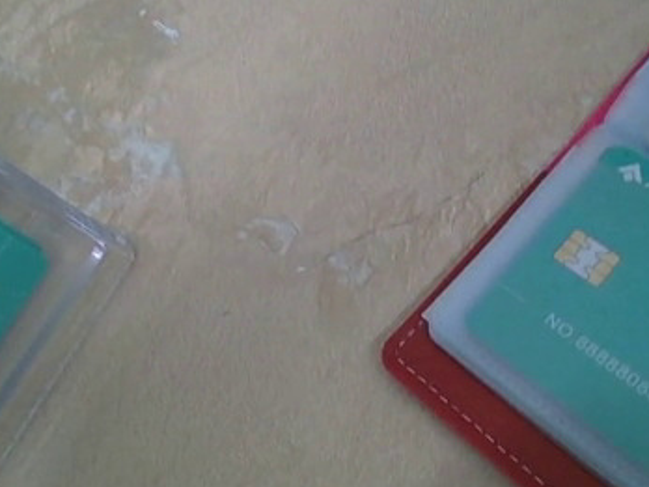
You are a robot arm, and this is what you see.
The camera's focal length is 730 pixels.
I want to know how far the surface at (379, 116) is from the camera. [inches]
7.3 inches
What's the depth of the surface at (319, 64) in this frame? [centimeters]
19.7 centimeters
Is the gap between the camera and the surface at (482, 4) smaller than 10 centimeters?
no
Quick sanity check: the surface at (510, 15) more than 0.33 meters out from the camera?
no
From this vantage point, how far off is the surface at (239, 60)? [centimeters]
20.4 centimeters
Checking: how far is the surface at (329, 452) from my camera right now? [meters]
0.156 meters
